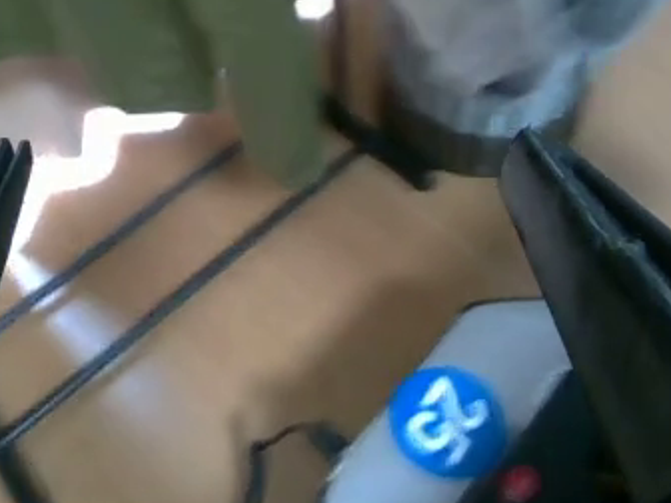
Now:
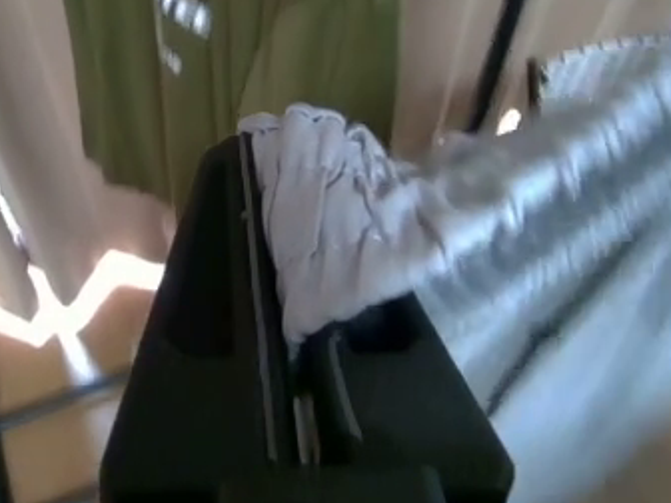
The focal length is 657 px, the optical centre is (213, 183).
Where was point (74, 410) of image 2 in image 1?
[33, 317]
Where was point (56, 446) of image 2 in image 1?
[27, 356]
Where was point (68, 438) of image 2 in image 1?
[35, 346]
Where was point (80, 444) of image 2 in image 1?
[50, 348]
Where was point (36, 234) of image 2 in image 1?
out of view
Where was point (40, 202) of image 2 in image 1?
out of view
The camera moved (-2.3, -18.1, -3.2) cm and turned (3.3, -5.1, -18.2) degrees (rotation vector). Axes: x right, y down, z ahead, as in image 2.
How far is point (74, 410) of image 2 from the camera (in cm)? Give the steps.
Match in image 1: (33, 317)
Lens distortion: small
Corrected for the turn = (33, 317) rotated by (-3.3, 5.1, 18.2) degrees = (54, 299)
Parallax in y = 299 − 410 = -111 px
Pixels from centre = 299 − 183 = 116 px
Depth = (focal length × move down − pixels from centre × move ahead) / parallax = (657 × (-18.1) − 116 × (-3.2)) / (-111) = (-11891.7 − (-371.2)) / (-111) = -11520.5 / (-111) = 103.8 cm
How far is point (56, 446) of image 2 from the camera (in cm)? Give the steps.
Match in image 1: (27, 356)
Lens distortion: small
Corrected for the turn = (27, 356) rotated by (-3.3, 5.1, 18.2) degrees = (36, 334)
Parallax in y = 334 − 446 = -112 px
Pixels from centre = 334 − 183 = 151 px
Depth = (focal length × move down − pixels from centre × move ahead) / parallax = (657 × (-18.1) − 151 × (-3.2)) / (-112) = (-11891.7 − (-483.2)) / (-112) = -11408.5 / (-112) = 101.9 cm
